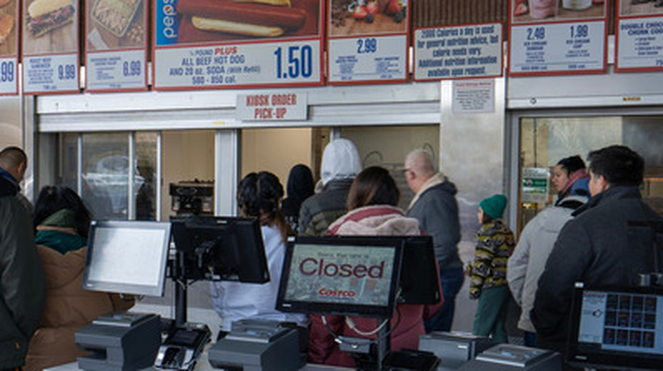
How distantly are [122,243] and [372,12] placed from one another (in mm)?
4019

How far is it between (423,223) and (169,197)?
3.99 metres

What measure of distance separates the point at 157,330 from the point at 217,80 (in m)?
4.34

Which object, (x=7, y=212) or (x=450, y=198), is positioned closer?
(x=7, y=212)

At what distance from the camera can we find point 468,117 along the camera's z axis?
6345 mm

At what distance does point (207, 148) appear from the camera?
298 inches

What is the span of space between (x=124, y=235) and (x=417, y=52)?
3.90 metres

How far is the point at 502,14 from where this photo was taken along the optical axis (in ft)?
20.5

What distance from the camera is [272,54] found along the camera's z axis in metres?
6.95

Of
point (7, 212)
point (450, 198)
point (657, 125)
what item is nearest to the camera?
point (7, 212)

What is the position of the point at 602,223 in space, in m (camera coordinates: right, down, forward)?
(1.07, 0.15, 3.32)

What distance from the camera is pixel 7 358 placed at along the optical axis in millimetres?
2884

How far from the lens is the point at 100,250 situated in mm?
3113

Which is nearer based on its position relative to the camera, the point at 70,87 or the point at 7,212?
the point at 7,212

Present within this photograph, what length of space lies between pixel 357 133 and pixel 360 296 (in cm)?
428

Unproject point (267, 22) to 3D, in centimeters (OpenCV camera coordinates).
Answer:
(-54, -136, 697)

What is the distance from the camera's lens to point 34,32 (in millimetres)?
7994

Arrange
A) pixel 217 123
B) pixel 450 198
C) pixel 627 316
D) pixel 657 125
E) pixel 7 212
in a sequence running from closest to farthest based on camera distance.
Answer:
pixel 627 316 < pixel 7 212 < pixel 450 198 < pixel 657 125 < pixel 217 123

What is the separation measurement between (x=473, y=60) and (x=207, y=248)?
3.82m

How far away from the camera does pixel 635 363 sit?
234cm

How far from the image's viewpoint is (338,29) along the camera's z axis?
670 centimetres

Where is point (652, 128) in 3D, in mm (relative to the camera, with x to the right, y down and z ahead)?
(2295, -404, 6062)
